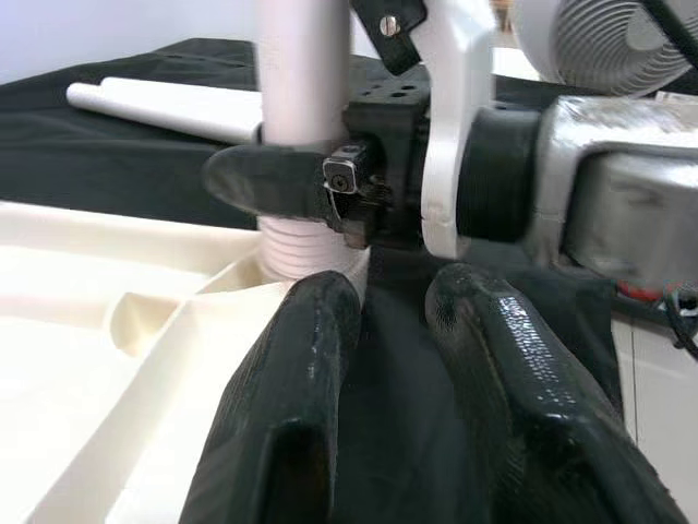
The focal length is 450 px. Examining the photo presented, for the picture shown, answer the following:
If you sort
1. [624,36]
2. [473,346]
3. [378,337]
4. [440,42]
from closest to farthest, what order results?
[473,346] < [440,42] < [378,337] < [624,36]

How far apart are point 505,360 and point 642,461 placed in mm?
21

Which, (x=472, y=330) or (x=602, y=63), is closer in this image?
(x=472, y=330)

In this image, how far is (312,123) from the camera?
158 millimetres

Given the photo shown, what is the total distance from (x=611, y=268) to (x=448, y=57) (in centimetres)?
7.4

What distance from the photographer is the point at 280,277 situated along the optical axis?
20.1 centimetres

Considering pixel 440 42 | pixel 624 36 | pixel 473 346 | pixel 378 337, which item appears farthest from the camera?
pixel 624 36

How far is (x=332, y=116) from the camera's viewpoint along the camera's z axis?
6.23 inches

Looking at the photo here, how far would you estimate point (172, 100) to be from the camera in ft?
1.313

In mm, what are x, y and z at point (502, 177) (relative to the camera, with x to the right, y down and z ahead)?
(44, -25, 130)

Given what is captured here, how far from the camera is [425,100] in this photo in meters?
0.143

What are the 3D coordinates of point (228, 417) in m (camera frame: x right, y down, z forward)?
(-0.017, 0.021, 0.061)

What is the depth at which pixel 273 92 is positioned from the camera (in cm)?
15.8

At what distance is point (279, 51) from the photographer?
151 millimetres

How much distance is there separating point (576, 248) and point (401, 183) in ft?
0.184

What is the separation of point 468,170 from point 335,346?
0.276 ft

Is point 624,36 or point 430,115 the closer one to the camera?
point 430,115

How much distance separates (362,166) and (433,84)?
0.104 feet

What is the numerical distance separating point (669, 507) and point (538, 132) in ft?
0.333

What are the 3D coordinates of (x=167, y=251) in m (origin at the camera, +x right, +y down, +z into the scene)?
(-0.097, -0.006, 0.232)

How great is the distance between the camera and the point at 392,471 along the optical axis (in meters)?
0.165

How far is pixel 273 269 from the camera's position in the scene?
0.201 meters

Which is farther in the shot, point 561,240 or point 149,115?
point 149,115
